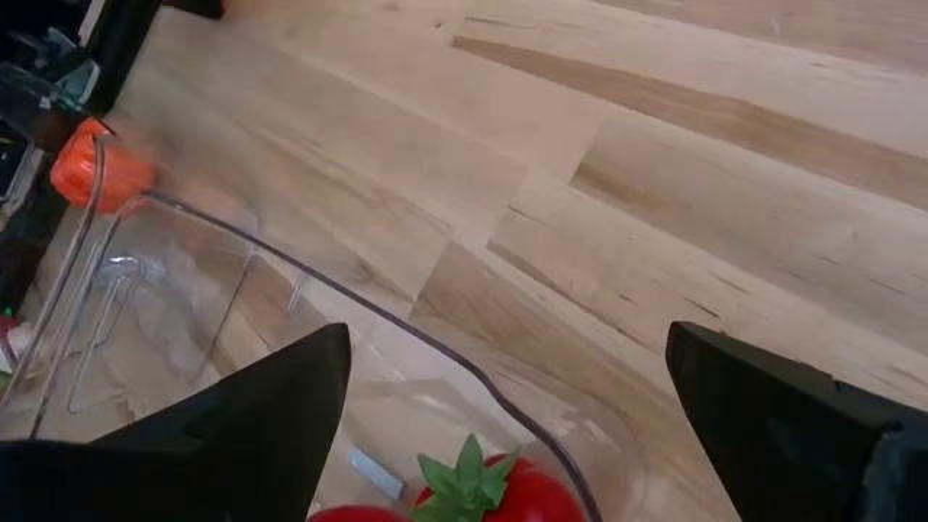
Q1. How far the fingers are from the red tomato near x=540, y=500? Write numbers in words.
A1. three inches

